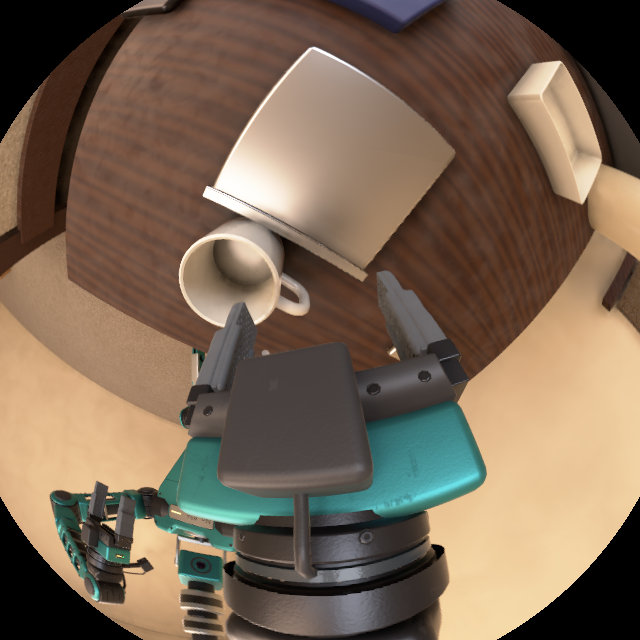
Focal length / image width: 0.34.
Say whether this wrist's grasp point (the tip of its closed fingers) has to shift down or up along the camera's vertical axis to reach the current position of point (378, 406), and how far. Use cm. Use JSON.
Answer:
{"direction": "down", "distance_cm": 3.9}

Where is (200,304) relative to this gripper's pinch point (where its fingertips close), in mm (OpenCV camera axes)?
(-104, -2, 24)

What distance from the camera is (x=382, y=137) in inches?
5.60

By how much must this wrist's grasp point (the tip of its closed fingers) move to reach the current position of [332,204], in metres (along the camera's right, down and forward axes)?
(0.017, -0.093, 0.024)

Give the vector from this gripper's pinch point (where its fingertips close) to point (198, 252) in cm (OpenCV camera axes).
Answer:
(-10.3, -4.7, 1.1)

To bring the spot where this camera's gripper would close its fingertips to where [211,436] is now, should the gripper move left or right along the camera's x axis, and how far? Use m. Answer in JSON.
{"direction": "left", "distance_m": 0.033}

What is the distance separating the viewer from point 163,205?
176 mm

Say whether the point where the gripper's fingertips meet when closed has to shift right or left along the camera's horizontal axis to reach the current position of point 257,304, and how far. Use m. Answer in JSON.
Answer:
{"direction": "left", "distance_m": 0.056}

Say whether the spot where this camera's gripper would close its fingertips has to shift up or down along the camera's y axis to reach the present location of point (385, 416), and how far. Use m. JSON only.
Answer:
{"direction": "down", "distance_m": 0.041}

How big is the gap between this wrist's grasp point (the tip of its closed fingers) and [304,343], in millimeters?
162

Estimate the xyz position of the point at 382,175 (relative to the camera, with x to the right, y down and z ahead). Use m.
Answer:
(0.057, -0.132, 0.165)

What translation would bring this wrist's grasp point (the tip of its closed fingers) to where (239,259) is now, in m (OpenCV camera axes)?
(-0.082, -0.053, 0.065)

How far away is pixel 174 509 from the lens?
336 millimetres

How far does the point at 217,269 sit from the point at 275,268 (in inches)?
4.20

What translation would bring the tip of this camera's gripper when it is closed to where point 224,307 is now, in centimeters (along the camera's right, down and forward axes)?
(-8.9, 0.0, 4.6)

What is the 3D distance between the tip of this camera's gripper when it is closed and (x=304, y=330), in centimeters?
14.3

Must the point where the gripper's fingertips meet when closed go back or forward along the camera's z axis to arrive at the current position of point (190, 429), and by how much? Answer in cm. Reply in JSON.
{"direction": "back", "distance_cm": 9.2}

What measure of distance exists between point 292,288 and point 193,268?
0.10m

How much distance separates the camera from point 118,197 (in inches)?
6.07

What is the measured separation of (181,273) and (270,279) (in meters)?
0.10
